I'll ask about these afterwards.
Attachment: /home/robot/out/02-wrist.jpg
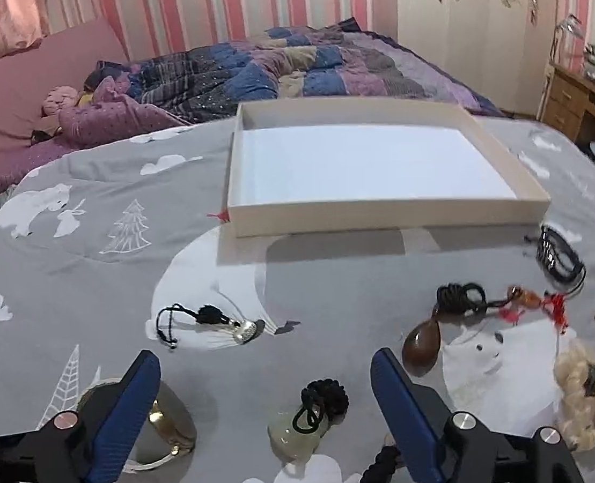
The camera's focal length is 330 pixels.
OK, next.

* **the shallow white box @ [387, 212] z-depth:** 10.5 in
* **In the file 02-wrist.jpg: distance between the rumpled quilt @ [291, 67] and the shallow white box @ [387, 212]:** 49.5 in
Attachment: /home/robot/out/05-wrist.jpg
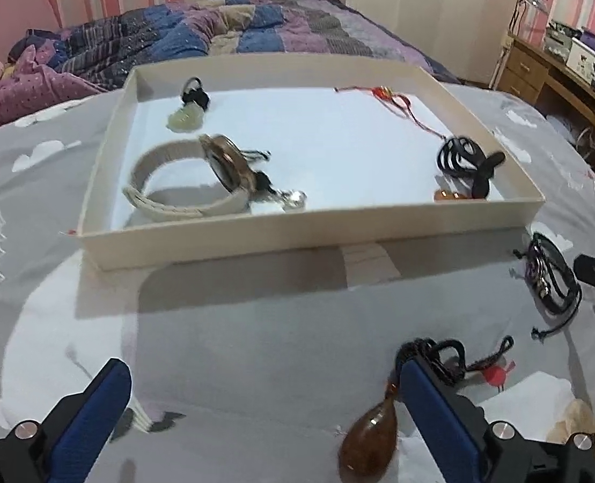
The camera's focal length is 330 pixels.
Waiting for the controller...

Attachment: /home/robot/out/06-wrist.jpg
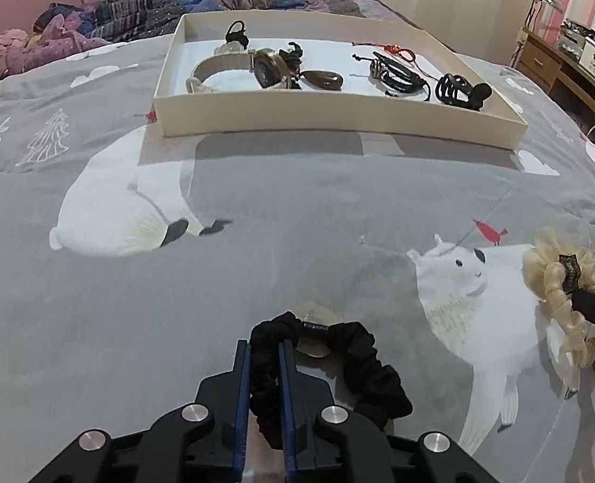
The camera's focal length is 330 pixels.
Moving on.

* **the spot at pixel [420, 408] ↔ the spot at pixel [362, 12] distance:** 64.9 in
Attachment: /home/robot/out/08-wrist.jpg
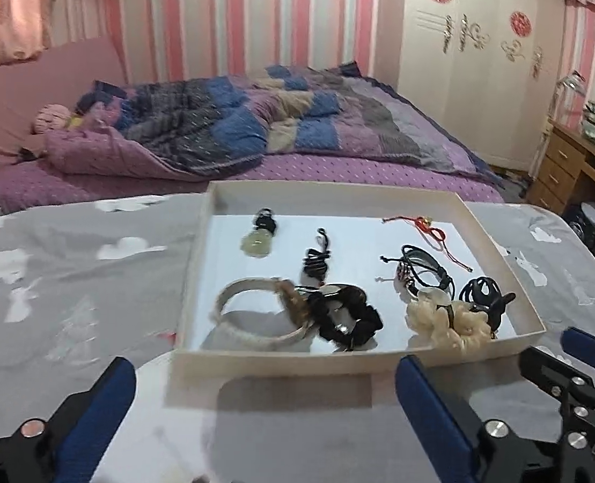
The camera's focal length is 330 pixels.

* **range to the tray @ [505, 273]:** 12.9 in
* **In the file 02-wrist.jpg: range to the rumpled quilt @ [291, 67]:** 50.8 in
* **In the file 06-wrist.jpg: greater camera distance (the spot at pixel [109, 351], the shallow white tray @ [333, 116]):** The shallow white tray @ [333, 116]
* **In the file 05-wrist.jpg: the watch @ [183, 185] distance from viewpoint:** 8.6 in
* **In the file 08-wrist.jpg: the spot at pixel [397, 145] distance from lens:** 47.3 in
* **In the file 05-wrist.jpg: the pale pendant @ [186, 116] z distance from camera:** 10.3 in
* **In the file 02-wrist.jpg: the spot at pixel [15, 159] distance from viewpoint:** 42.3 in
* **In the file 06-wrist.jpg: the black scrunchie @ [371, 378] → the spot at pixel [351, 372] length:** 0.4 in
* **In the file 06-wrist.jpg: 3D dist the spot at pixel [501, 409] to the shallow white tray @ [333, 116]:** 8.6 in
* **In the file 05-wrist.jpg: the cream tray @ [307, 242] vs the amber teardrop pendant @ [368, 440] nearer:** The amber teardrop pendant
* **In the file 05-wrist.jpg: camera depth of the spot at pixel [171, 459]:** 4.4 in
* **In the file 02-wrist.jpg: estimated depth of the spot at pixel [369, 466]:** 5.6 in
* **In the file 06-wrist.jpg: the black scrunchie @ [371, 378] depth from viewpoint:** 5.1 in
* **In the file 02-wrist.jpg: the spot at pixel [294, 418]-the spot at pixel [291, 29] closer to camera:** The spot at pixel [294, 418]
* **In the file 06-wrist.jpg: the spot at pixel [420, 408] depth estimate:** 5.3 in
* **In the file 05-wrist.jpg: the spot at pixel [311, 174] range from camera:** 9.3 in
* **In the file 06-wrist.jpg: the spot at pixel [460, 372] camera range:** 5.8 in
